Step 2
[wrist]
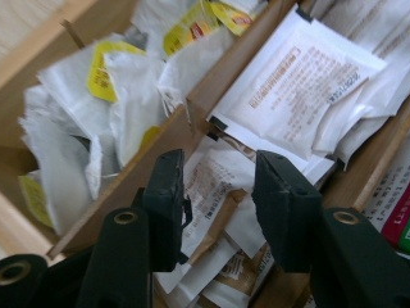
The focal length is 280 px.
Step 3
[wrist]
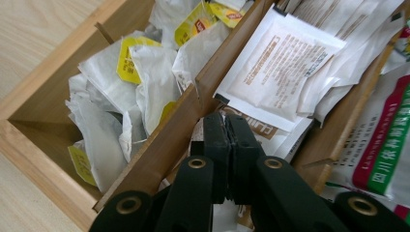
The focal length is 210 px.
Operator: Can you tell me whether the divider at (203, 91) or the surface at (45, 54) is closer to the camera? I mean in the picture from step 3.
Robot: The divider at (203, 91).
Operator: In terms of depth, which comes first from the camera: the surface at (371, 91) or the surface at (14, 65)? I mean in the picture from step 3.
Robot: The surface at (371, 91).
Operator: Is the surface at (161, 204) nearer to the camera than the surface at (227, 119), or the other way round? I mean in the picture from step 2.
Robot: The surface at (161, 204).
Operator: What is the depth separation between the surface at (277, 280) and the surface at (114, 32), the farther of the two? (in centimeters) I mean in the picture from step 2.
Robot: 3.0 cm.
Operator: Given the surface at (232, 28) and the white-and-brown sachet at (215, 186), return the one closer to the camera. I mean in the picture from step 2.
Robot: The white-and-brown sachet at (215, 186).
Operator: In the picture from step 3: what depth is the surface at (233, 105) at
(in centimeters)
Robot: 12.4 cm.
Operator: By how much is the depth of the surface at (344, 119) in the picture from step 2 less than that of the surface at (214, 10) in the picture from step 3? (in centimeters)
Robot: 2.9 cm.
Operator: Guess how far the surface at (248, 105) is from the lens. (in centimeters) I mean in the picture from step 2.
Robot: 13.0 cm.
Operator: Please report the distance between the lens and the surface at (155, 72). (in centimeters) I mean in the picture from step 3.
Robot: 11.7 cm.
